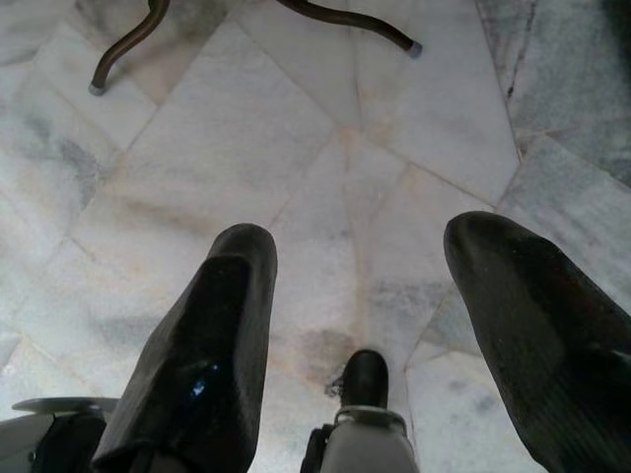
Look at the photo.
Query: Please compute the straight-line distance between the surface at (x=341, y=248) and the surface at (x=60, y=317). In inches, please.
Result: 20.5 inches
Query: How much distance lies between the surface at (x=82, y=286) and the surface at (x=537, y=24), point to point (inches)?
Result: 37.9 inches
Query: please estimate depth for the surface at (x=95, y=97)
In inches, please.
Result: 31.4 inches
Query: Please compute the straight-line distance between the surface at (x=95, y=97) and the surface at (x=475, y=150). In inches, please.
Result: 29.1 inches
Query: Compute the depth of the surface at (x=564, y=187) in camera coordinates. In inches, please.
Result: 26.5 inches
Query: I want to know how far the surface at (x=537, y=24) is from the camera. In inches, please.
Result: 28.9 inches
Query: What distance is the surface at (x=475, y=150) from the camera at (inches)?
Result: 27.4 inches
